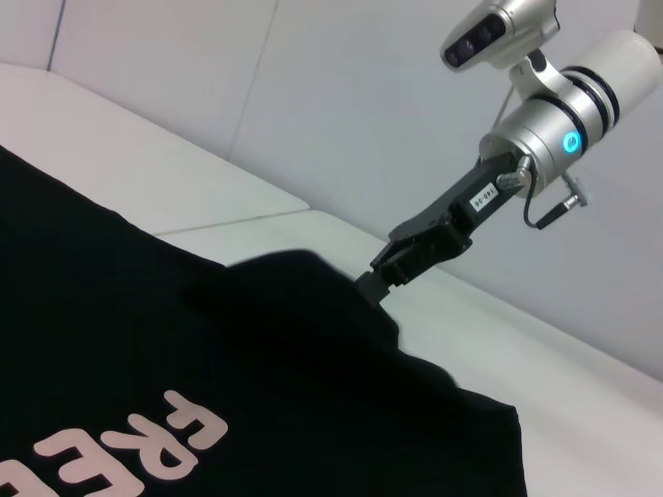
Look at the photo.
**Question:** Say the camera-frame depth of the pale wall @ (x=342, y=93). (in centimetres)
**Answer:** 91.6 centimetres

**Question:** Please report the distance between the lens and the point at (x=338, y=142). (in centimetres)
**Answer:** 93.3 centimetres

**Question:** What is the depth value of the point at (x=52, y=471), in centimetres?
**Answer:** 30.0 centimetres

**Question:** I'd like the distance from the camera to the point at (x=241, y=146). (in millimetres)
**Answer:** 996 millimetres

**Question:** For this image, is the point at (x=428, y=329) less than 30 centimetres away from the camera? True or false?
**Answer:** false

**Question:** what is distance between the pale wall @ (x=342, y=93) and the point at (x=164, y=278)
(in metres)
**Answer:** 0.487 metres

